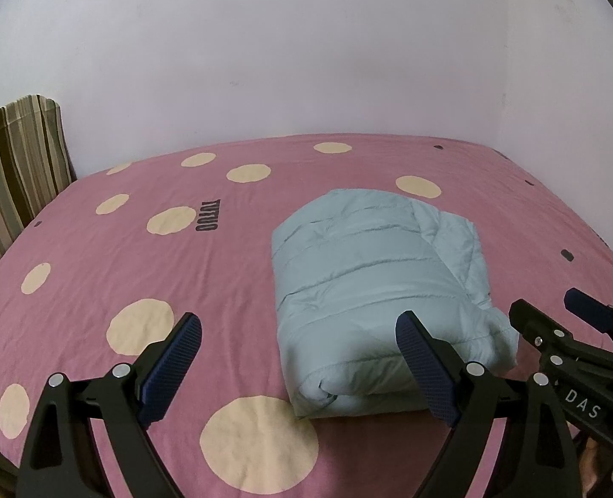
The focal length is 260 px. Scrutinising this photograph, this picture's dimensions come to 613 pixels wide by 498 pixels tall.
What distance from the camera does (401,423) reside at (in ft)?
0.633

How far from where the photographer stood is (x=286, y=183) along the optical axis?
0.560 m

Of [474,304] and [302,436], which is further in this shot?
[474,304]

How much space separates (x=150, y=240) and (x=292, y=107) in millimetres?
630

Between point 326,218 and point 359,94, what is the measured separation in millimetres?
679

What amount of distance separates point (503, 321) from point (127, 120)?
1.119 meters

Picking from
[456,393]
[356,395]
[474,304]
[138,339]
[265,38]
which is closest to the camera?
[456,393]

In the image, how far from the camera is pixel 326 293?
24.2 cm

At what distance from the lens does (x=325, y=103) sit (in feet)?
2.583

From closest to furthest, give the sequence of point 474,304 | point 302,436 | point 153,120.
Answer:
point 302,436, point 474,304, point 153,120

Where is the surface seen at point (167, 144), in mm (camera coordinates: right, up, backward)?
(-497, 378, -800)

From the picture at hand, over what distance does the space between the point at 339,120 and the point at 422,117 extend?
1.064 ft

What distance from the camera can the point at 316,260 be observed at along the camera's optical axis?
276 mm

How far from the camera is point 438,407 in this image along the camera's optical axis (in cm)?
6.8

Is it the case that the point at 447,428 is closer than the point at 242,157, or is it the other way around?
the point at 447,428

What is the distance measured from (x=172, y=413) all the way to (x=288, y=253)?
0.739ft

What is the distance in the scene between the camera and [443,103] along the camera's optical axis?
794mm

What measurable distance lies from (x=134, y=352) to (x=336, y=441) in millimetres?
241

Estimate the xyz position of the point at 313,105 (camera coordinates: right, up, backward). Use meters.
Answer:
(0.026, 0.480, -0.787)

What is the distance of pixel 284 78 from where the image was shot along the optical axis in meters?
0.720

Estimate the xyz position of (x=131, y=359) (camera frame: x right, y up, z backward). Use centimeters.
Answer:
(-20.1, -12.9, -23.6)

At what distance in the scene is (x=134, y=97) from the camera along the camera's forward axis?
0.664m

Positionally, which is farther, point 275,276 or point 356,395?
point 275,276
